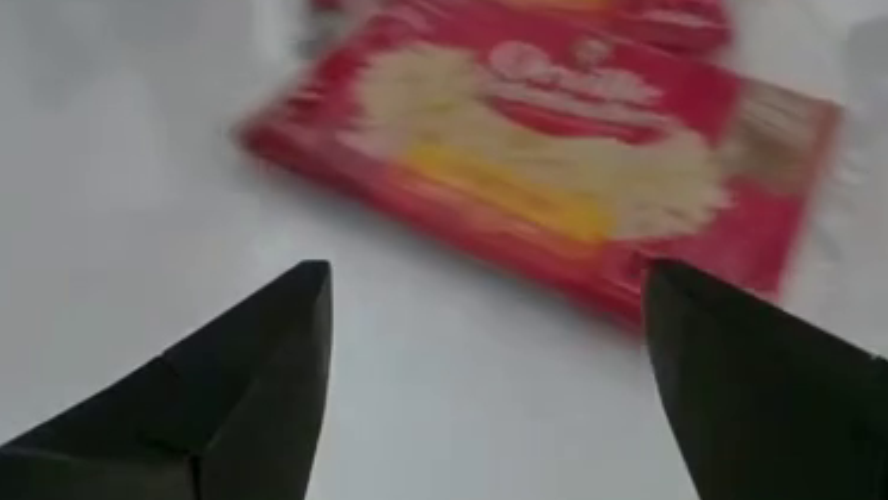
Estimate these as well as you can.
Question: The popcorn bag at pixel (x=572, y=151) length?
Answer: 153 millimeters

